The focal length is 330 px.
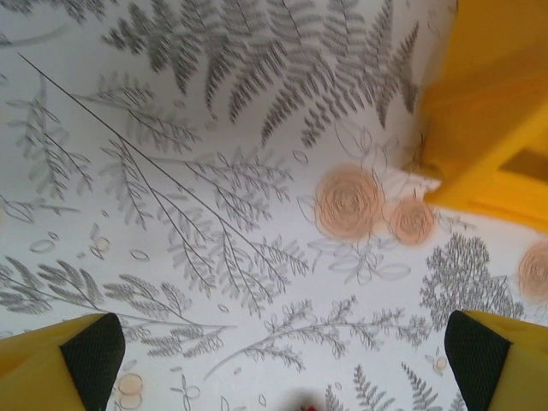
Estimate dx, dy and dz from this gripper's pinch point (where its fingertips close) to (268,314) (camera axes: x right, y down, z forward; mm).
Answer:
(-6, 21, 77)

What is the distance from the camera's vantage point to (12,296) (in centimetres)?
14.1

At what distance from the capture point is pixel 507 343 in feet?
0.229

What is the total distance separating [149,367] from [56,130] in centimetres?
11.6

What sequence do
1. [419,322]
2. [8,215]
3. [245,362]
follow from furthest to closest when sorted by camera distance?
1. [419,322]
2. [245,362]
3. [8,215]

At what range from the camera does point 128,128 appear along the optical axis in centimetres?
14.9

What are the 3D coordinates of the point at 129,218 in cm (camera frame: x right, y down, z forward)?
(-6.7, 0.6, 15.1)

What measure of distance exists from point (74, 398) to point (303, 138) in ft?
0.448

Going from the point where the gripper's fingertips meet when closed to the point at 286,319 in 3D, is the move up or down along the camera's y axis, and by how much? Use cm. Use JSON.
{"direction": "down", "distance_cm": 2.5}

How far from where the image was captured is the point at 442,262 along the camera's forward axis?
196 mm

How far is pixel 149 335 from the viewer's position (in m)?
0.156

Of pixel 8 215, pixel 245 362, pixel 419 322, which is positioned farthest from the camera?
pixel 419 322

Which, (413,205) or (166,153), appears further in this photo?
(413,205)

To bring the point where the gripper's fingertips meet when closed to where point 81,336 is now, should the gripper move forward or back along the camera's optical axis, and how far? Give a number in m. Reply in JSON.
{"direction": "back", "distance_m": 0.017}

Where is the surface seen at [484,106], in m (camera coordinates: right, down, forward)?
(0.090, -0.043, 0.144)

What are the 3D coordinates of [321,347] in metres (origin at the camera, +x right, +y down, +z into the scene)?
(0.024, 0.076, 0.180)

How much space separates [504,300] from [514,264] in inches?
0.93

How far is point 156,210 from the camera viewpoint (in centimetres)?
15.4

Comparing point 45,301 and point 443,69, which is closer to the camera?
point 45,301

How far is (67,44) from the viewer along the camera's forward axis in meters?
0.140

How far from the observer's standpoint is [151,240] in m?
0.154

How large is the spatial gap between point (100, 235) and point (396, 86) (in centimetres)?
16.7

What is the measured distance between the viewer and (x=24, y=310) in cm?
14.3

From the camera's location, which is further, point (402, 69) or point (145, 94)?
point (402, 69)

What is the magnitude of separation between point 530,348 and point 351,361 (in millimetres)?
132

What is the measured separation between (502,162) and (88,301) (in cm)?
18.7

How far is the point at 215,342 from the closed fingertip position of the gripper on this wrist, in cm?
8.5
